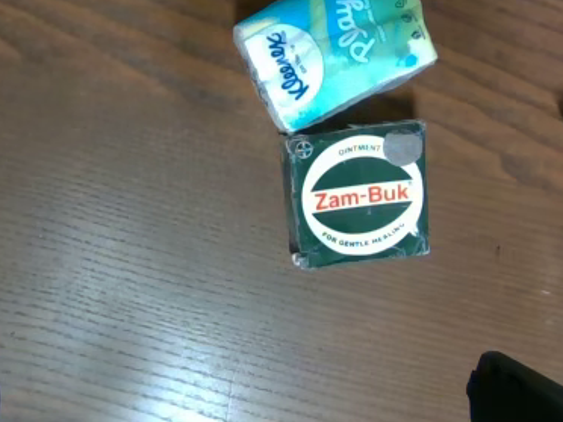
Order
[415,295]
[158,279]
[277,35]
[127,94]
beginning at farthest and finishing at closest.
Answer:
[415,295] → [158,279] → [127,94] → [277,35]

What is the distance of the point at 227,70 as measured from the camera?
0.762ft

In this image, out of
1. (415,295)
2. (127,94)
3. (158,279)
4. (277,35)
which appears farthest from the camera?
(415,295)

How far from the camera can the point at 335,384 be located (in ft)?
0.900

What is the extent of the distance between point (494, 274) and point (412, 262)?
0.046 metres

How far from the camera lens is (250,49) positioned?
206mm

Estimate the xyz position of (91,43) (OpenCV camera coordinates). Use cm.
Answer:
(-8.9, -7.9, 22.0)

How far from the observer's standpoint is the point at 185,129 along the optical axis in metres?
0.235

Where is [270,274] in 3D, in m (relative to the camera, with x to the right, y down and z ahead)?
(-0.007, 0.033, 0.256)

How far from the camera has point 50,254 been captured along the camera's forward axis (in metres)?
0.238

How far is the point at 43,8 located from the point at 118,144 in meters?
0.071

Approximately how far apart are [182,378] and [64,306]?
0.242 feet

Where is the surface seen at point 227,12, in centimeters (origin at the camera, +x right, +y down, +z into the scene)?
(-2.5, -9.3, 22.7)

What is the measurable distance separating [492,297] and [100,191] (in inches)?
8.40

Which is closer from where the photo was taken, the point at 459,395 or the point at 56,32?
the point at 56,32

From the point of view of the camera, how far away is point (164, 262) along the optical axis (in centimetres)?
24.7

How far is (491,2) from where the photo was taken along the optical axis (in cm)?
24.4

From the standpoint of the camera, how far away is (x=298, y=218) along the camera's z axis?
0.227 m

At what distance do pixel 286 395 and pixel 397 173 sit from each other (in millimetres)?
135

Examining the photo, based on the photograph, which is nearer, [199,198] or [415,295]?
[199,198]

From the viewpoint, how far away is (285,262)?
25.6 centimetres

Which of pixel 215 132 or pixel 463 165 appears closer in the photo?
pixel 215 132

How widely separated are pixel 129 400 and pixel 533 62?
27.0 cm
